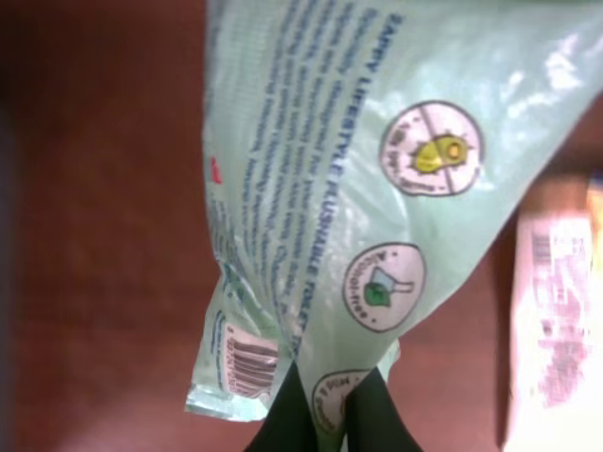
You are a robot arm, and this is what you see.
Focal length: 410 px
Distance from the spot at pixel (83, 165) to the spot at pixel (97, 388) in centimetres? Leave out the unit.
Answer: 18
Estimate the extra distance from the camera to the spot at pixel (81, 217) compared with the spot at pixel (520, 276). [centimetres] Leave out the unit.
Answer: 5
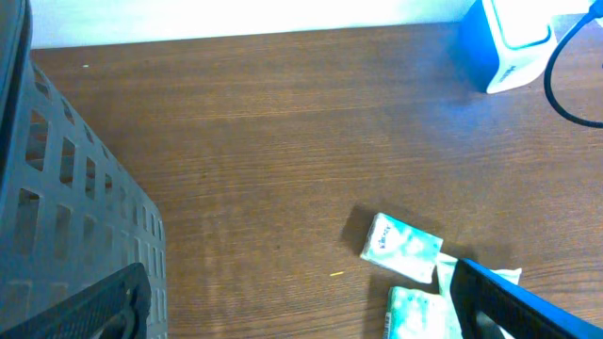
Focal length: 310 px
Distance from the spot at pixel (470, 95) to the spot at pixel (535, 320) in centimetres? Leave out the unit.
Answer: 45
Estimate the extra distance from the camera to the spot at pixel (176, 31) compared with the spot at pixel (535, 320). [centimetres] Leave out the unit.
Answer: 39
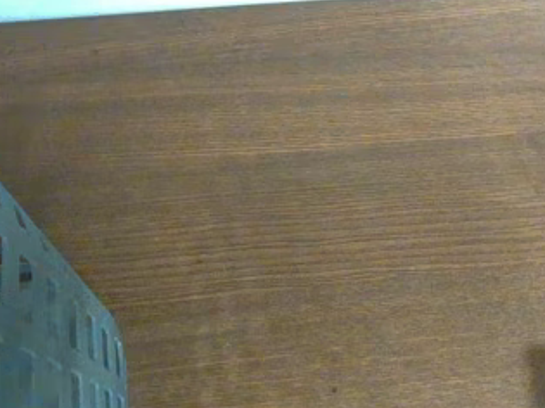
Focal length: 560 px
Distance from the spot at pixel (398, 389) to the spot at pixel (487, 396) in centimetres? Leave out the unit.
Answer: 6
